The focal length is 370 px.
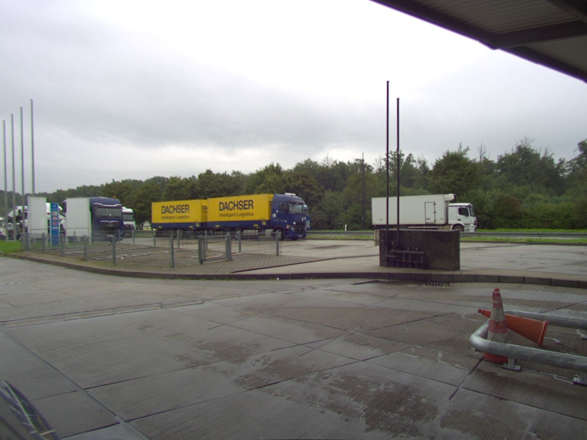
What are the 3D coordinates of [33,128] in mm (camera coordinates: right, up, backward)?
(-17984, 6195, -26006)

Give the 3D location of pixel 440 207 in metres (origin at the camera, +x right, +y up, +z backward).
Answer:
(14.27, 1.17, -34.96)

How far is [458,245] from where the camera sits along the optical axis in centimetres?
958

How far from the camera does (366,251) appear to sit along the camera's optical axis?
18.8 m

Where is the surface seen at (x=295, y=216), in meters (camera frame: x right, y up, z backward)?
(0.20, 0.32, -30.94)

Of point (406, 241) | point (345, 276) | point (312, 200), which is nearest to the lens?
point (345, 276)

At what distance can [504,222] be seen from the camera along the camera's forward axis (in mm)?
39688

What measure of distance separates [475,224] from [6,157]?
41.5m

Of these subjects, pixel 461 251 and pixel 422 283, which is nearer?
pixel 422 283

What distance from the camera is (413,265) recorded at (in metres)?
10.1

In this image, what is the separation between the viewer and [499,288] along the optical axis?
25.4 feet

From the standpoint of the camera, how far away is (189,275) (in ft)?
32.8

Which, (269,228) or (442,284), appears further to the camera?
(269,228)

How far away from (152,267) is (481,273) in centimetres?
943

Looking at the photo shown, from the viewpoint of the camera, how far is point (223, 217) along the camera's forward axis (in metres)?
34.9

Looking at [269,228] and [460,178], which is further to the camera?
[460,178]

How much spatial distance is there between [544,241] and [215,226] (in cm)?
2675

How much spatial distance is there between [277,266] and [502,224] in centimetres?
3686

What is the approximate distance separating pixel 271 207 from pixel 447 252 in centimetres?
2349

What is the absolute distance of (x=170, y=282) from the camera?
9.65 m

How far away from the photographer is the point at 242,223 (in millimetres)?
33485

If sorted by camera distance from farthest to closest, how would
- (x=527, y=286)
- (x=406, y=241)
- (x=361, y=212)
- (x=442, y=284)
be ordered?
(x=361, y=212) > (x=406, y=241) > (x=442, y=284) > (x=527, y=286)

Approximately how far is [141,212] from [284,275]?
214 ft
